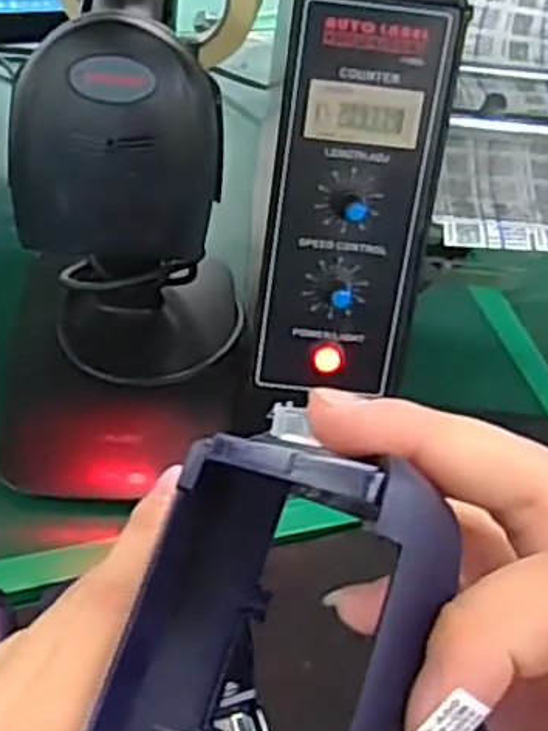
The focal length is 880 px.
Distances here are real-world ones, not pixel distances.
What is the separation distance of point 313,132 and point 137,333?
0.17 m

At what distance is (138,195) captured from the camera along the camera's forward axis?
29.1 cm

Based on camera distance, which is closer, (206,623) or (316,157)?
(206,623)

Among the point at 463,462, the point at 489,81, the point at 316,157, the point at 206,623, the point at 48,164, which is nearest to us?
the point at 463,462

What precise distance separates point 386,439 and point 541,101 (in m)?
0.33

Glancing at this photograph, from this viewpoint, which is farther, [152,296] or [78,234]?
[152,296]

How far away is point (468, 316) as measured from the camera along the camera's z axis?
57.5 centimetres

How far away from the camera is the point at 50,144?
27.5 centimetres

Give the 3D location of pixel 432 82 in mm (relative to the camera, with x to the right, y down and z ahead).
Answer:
(66, -118, 361)

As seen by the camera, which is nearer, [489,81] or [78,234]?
[78,234]

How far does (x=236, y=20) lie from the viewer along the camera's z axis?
37.6 cm

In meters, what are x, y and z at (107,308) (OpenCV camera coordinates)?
(-0.092, -0.032, 0.486)

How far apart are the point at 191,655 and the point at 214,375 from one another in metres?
0.29

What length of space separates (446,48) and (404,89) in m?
0.02

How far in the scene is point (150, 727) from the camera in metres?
0.18

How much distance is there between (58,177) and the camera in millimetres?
282

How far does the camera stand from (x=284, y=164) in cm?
37.6

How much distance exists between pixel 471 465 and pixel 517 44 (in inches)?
14.26

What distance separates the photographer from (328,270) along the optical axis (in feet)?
1.30

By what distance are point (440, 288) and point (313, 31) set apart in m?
0.27

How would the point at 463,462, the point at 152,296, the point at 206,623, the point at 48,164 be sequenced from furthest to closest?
the point at 152,296, the point at 48,164, the point at 206,623, the point at 463,462

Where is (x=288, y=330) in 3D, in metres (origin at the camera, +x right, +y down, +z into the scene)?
(0.007, -0.017, 0.408)

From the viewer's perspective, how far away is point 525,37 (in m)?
0.45
